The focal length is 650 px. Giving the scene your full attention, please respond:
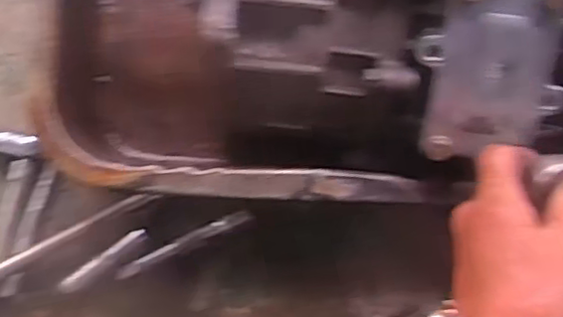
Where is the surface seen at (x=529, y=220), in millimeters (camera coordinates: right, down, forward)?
(135, 34, 350)

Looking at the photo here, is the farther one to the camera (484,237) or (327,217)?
(327,217)

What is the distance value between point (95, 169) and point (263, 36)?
0.521 ft

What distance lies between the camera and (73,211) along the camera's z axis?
0.580m

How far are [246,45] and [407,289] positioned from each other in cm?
26.5

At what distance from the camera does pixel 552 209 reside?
36.0 centimetres

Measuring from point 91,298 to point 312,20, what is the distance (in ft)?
1.025

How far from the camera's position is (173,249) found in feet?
1.861

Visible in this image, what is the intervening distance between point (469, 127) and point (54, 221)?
0.365 meters

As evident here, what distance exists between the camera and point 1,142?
0.567m

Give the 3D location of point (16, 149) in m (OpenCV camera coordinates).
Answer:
(-0.227, -0.007, 0.566)

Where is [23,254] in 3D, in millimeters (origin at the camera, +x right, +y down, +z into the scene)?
(-218, 82, 556)

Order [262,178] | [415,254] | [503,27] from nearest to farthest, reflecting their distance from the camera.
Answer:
[503,27] → [262,178] → [415,254]

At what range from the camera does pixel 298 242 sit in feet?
1.935

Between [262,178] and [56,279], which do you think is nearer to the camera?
[262,178]

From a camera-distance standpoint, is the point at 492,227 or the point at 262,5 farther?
the point at 262,5

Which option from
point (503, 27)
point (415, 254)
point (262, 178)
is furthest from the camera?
point (415, 254)

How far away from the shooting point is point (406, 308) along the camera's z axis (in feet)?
1.858

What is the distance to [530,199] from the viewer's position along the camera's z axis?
1.209 feet

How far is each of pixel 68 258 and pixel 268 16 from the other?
0.918ft

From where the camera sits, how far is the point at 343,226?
1.924ft

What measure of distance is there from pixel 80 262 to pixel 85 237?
0.078 ft

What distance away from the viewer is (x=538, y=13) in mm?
415
